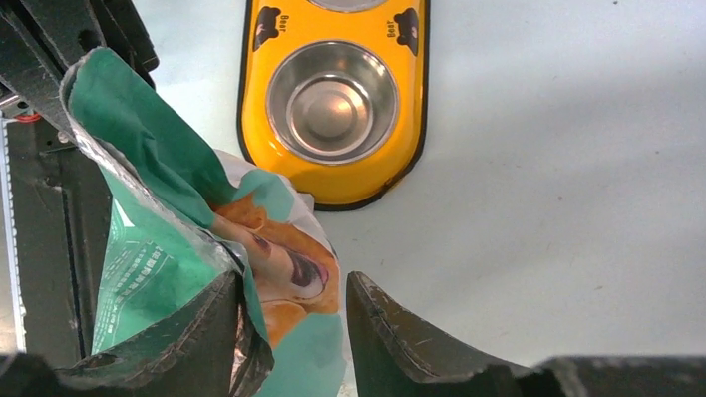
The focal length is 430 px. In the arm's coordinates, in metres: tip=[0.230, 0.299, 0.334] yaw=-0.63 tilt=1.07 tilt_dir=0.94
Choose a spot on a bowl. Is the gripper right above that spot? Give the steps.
Bowl: at (333, 98)
Spot straight below the gripper: (292, 300)
Error right in the image ~ 0.046 m
Error up in the image ~ 0.220 m
Image right, in the arm's axes = (cos(yaw), sin(yaw)) = (cos(-0.63), sin(-0.63)) = (0.808, -0.589)
Image up, in the arm's axes = (-sin(yaw), cos(yaw)) = (0.589, 0.808)
Move = error right * image right + error up * image up = 0.046 * (0.808, -0.589) + 0.220 * (0.589, 0.808) = (0.167, 0.151) m
New position = tip + move = (0.230, 0.299) + (0.167, 0.151) = (0.397, 0.450) m
Length of the move = sqrt(0.167**2 + 0.151**2) = 0.225 m
Lined up (within 0.02 m)? 0.225 >= 0.02, so no
